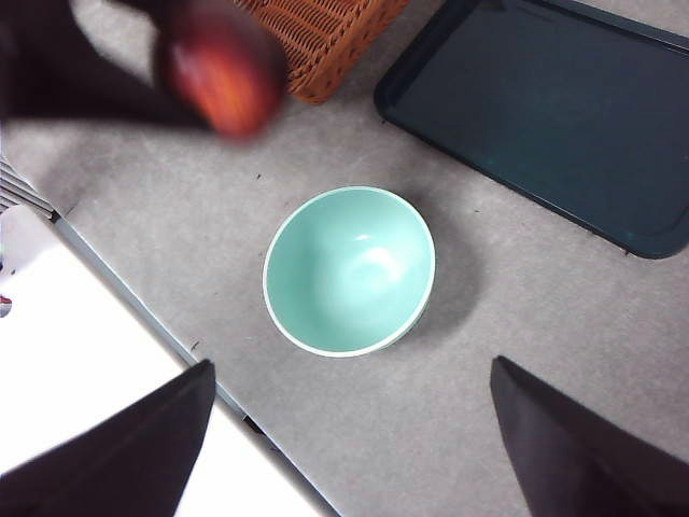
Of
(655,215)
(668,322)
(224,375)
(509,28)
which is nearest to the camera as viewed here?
(668,322)

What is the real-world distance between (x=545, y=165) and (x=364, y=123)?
15.6 cm

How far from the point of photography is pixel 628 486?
0.231 feet

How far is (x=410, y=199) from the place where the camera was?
38.8 centimetres

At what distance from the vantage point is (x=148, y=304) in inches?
16.85

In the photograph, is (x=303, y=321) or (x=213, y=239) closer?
(x=303, y=321)

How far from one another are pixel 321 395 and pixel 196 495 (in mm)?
116

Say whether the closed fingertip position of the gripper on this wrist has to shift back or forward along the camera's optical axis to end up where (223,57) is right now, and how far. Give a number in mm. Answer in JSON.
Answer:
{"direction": "forward", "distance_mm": 39}

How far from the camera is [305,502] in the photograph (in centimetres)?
33.1

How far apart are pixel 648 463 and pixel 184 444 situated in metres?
0.087

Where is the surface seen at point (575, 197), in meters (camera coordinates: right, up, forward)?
(0.157, 0.042, 0.344)

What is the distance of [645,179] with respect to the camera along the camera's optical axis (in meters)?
0.334

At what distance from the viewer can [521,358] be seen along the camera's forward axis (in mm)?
322

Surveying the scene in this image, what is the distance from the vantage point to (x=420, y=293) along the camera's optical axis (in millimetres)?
335

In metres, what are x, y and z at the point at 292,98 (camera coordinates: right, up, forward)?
(-0.058, 0.151, 0.462)

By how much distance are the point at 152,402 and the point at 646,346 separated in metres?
0.303

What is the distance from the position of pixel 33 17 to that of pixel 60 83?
2.2cm

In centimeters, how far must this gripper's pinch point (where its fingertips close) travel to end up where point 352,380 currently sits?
23.7

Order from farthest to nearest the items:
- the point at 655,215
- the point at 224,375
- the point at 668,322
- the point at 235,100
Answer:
the point at 224,375, the point at 655,215, the point at 668,322, the point at 235,100

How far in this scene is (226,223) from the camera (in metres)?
0.434

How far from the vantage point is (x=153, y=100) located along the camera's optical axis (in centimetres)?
17.5

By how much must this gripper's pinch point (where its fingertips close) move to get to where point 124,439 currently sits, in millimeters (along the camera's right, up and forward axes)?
(-40, -2, -40)

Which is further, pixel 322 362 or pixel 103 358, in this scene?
pixel 103 358

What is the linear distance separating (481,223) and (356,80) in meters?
0.185

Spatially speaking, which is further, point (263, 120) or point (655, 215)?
point (655, 215)

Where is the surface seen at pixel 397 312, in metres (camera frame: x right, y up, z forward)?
(0.033, -0.041, 0.354)

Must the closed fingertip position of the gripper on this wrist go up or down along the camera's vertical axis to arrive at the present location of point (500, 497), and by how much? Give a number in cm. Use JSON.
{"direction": "down", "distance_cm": 11.7}
